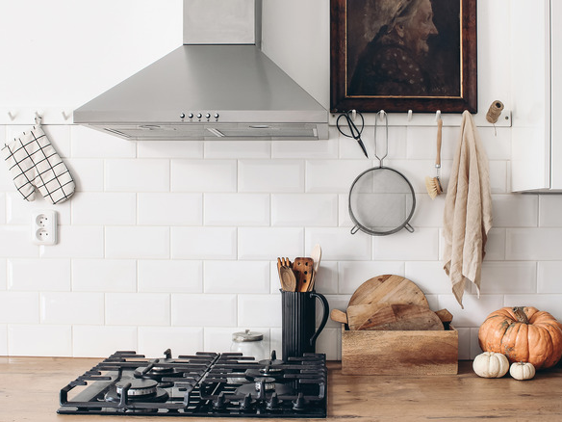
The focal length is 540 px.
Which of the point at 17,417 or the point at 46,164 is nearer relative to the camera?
the point at 17,417

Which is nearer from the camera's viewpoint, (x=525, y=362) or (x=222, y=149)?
(x=525, y=362)

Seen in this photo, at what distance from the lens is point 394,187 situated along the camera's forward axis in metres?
1.74

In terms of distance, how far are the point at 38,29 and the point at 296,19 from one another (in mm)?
870

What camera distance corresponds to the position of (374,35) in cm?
175

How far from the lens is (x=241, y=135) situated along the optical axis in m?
1.73

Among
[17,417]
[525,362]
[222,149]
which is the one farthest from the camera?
[222,149]

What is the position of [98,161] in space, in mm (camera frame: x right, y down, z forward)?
(-603, -164, 1832)

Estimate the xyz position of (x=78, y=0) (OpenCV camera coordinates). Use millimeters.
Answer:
(-676, -704, 1852)

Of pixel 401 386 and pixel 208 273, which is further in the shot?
pixel 208 273

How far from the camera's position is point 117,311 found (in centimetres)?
183

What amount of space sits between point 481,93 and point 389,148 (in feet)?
1.17

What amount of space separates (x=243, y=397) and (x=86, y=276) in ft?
2.66

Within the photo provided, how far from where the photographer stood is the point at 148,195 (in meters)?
1.82

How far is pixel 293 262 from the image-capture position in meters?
1.69

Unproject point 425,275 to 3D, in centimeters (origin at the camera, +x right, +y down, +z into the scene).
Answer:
(48, 21, 175)

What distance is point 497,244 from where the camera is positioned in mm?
1737

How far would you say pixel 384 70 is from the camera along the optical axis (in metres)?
1.75

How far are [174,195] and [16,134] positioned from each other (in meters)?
0.56

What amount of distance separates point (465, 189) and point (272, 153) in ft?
2.05

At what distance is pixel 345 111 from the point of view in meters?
1.75

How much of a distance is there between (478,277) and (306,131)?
27.1 inches

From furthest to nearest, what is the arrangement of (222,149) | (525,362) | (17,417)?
(222,149)
(525,362)
(17,417)
